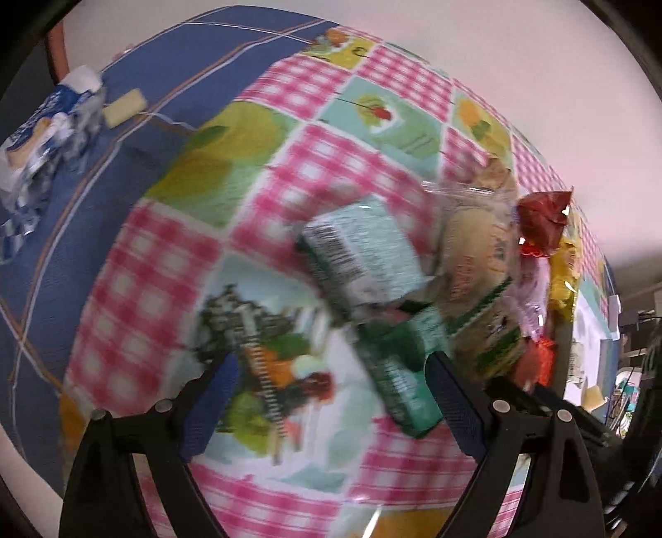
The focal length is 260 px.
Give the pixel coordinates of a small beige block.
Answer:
(123, 108)

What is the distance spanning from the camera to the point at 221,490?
0.331 ft

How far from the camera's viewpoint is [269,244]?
0.144 metres

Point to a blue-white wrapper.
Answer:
(45, 132)

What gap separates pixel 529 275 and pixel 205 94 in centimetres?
32.5

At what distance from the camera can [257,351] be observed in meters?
0.129

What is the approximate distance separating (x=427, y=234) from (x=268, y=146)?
13.4cm

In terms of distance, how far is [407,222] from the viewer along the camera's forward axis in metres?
0.177

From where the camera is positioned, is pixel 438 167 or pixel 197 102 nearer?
pixel 197 102

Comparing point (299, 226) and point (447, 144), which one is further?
point (447, 144)

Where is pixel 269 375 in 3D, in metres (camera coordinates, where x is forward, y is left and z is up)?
(0.128, 0.032, -0.049)

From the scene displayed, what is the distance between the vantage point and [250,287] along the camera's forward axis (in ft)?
0.443

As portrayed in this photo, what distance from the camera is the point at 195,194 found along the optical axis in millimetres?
137

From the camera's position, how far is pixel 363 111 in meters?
0.197

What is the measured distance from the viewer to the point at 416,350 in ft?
0.388

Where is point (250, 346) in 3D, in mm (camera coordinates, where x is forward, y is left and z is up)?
(128, 42, -33)

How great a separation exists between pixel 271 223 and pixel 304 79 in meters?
0.172

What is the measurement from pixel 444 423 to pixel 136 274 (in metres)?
0.223

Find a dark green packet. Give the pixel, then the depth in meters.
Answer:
[396, 380], 0.115 meters
